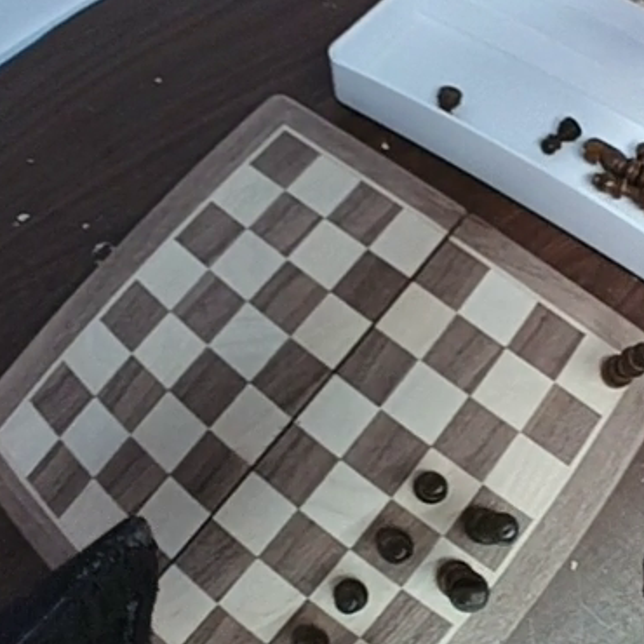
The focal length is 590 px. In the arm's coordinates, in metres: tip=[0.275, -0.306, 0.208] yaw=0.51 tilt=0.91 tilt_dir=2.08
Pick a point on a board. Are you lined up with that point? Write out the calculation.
Board: pixel (260, 328)
Where the gripper would land if lowered vertically: (399, 547)
Offset right in the picture ≈ -0.071 m
Offset up in the picture ≈ 0.105 m
Picture right, in the arm's axes = (cos(yaw), sin(yaw)) = (cos(0.51), sin(0.51)) = (0.873, 0.488)
Picture up, in the arm's axes = (-sin(yaw), cos(yaw)) = (-0.488, 0.873)
Move = offset right · picture right + offset up · picture up = -0.071 · (0.873, 0.488) + 0.105 · (-0.488, 0.873) = (-0.113, 0.057) m
Target = tip + move = (0.275, -0.306) + (-0.113, 0.057) = (0.162, -0.249) m
Distance to move = √((-0.113)² + 0.057²) = 0.127 m
Lined up (within 0.02 m)? 0.127 ≥ 0.02, so no
